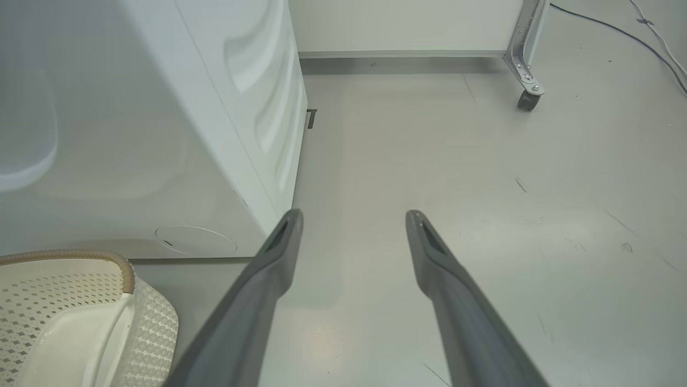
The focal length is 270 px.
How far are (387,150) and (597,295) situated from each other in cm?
43.3

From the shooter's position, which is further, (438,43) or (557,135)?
(438,43)

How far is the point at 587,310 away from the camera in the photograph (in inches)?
14.37

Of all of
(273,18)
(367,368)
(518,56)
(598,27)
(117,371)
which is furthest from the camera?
(598,27)

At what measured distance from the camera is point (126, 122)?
0.203 meters

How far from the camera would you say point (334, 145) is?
23.97 inches

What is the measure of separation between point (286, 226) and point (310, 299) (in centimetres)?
33.9

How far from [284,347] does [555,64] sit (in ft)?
3.431

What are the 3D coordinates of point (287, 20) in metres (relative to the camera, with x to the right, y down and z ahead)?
(-0.106, -0.329, 0.492)

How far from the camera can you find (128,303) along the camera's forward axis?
275mm

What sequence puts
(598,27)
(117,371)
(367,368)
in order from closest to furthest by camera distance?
1. (117,371)
2. (367,368)
3. (598,27)

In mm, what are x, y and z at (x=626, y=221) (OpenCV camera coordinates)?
(506, 51, 445)

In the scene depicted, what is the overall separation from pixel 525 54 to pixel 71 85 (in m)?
0.944

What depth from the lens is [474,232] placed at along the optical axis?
0.454m

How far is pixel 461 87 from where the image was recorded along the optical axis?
0.731m

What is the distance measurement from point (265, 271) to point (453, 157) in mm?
565

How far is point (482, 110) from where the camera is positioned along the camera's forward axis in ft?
2.176

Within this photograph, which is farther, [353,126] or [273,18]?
[353,126]

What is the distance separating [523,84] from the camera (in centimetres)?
63.1

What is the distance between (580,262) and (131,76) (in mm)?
608

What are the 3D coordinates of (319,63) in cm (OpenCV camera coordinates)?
(-7.7, -42.1, 84.7)

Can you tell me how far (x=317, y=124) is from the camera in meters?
0.657
